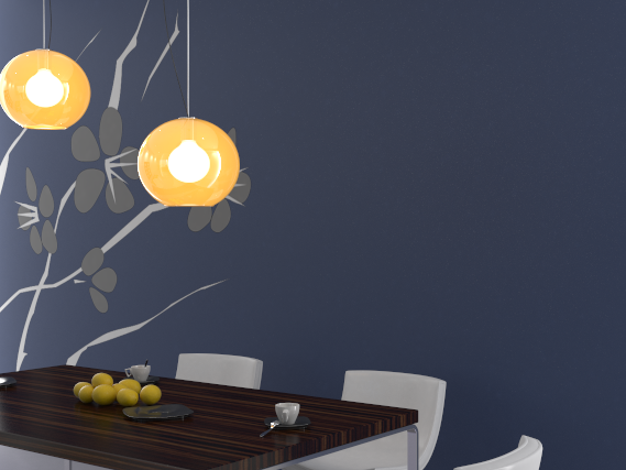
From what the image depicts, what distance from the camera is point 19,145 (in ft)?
21.8

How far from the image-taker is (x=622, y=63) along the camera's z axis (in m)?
4.04

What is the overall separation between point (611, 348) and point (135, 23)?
135 inches

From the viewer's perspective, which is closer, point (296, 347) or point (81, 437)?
point (81, 437)

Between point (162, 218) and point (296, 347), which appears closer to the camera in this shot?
point (296, 347)

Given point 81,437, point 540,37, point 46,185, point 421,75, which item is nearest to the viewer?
point 81,437

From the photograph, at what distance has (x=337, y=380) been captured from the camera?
16.4 ft

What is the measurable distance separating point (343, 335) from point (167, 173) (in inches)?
74.9

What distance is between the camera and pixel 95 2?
6.15 m

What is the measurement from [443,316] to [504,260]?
1.37 feet

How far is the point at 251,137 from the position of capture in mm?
5342

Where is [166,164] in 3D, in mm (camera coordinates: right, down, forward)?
(-492, -237, 3312)

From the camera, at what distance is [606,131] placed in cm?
408

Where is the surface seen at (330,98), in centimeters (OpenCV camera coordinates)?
(9, -70, 500)

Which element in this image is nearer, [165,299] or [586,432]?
[586,432]

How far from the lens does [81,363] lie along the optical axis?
20.5ft

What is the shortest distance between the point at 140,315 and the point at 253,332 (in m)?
0.92

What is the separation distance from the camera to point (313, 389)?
5.08 meters

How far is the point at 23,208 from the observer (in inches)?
261

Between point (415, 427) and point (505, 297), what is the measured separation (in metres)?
1.08

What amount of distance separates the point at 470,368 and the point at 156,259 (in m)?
2.17

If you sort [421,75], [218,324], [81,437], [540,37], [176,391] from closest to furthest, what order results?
[81,437], [176,391], [540,37], [421,75], [218,324]

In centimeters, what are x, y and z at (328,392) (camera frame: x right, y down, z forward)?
(8, 81, 502)
